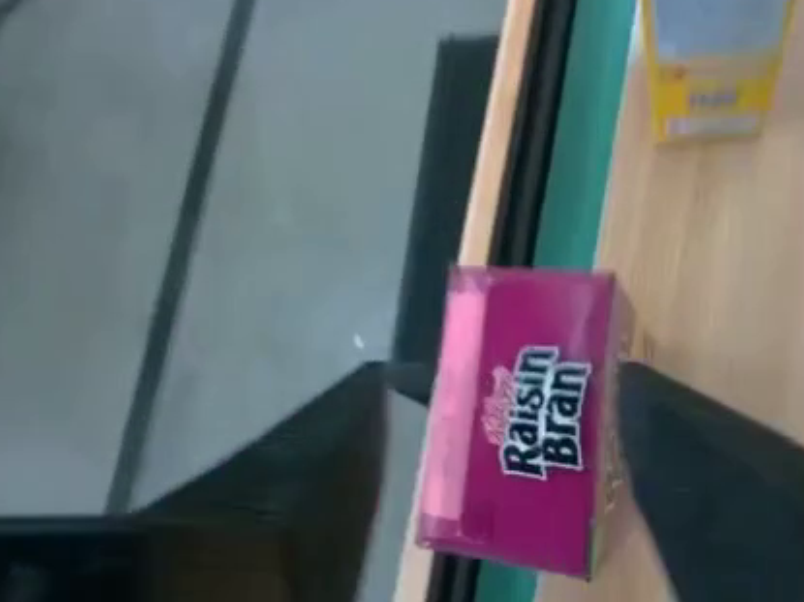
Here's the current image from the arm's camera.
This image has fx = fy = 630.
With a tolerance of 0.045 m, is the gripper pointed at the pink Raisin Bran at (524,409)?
yes
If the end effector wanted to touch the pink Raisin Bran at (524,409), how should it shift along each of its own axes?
right by 0.008 m, down by 0.023 m, forward by 0.031 m
